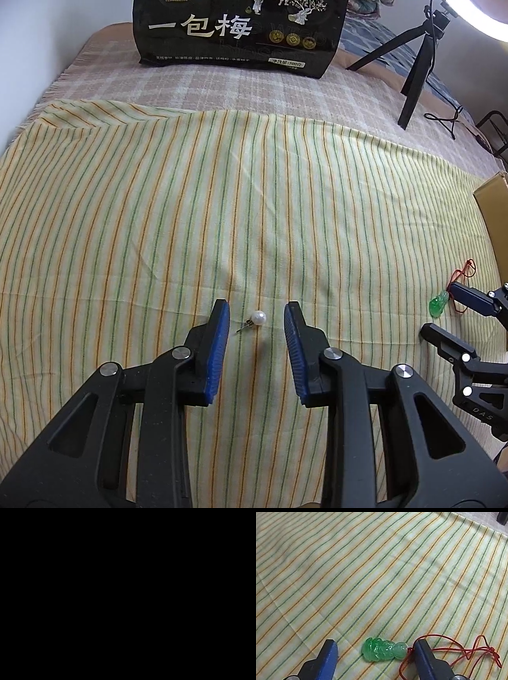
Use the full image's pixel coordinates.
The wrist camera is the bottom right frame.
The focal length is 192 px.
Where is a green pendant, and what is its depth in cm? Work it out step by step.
Location: (384, 649)
Edge pixels: (361, 649), (407, 649)
Span in the image = 407 - 361 = 46 px
True span: about 3.0 cm
Depth = focal length * true span / span in the image = 192 * 3.0 / 46 = 12.5 cm
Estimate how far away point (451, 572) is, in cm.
15.6
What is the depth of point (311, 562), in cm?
16.1
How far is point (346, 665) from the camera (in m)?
0.118
